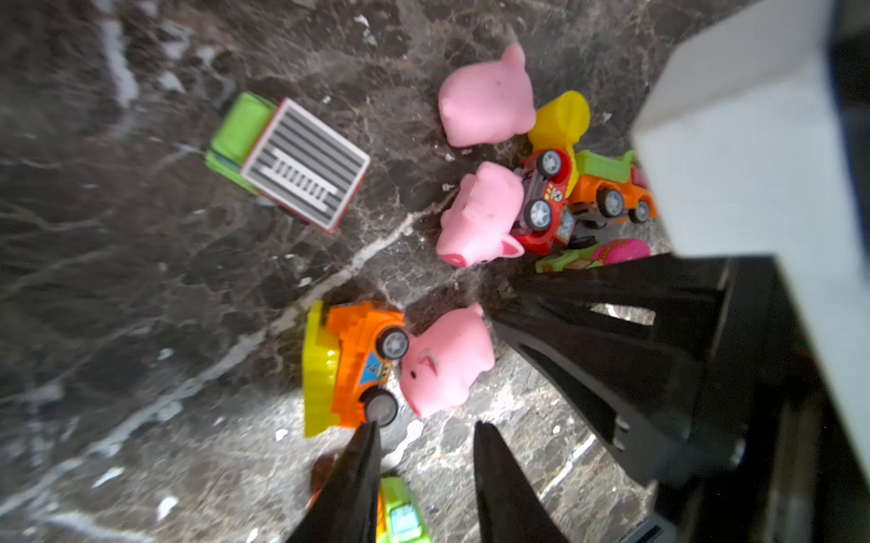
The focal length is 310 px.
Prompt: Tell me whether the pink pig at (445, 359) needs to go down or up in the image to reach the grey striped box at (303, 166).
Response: Up

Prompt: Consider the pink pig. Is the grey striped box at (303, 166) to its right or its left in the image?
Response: Left

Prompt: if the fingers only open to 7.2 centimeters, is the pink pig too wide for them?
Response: No

